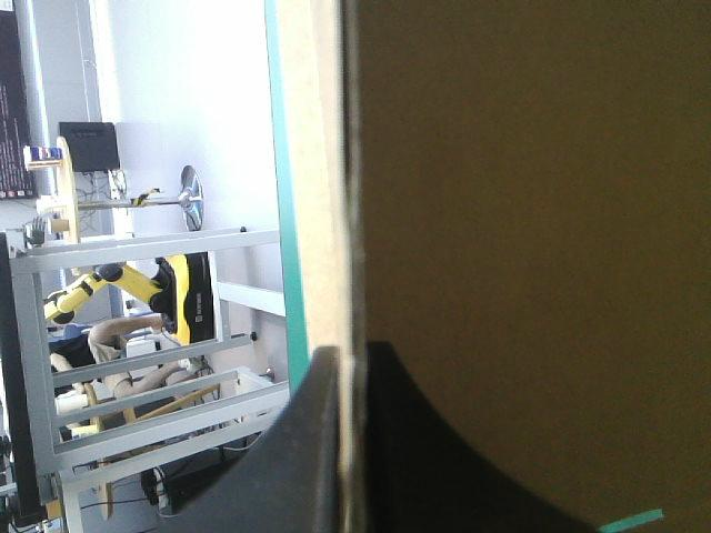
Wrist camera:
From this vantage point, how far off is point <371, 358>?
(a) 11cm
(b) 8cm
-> a
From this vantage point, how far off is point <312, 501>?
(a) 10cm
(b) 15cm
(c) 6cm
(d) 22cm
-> c
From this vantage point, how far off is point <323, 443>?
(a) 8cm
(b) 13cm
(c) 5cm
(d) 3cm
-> a
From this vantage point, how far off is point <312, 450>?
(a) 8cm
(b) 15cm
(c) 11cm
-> a
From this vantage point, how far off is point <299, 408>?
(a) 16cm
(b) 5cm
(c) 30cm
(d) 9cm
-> d
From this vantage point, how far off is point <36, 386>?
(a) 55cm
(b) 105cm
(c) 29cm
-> b
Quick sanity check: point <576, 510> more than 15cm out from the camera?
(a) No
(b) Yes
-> b
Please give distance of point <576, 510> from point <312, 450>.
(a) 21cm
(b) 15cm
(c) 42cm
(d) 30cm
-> b
